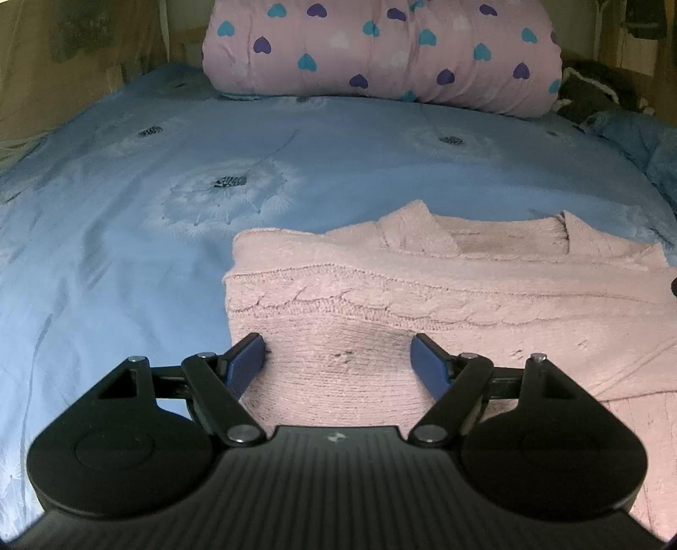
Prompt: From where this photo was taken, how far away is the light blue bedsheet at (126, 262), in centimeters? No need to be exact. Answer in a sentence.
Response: The light blue bedsheet at (126, 262) is at a depth of 24 centimeters.

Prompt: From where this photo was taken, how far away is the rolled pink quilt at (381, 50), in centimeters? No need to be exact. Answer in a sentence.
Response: The rolled pink quilt at (381, 50) is at a depth of 55 centimeters.

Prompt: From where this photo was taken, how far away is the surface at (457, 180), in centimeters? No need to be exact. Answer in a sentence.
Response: The surface at (457, 180) is at a depth of 34 centimeters.

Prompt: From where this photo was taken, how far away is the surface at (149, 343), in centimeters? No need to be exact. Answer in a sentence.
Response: The surface at (149, 343) is at a depth of 18 centimeters.

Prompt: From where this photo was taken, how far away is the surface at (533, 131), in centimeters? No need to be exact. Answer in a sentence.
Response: The surface at (533, 131) is at a depth of 59 centimeters.

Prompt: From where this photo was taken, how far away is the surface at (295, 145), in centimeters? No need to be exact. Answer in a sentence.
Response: The surface at (295, 145) is at a depth of 43 centimeters.

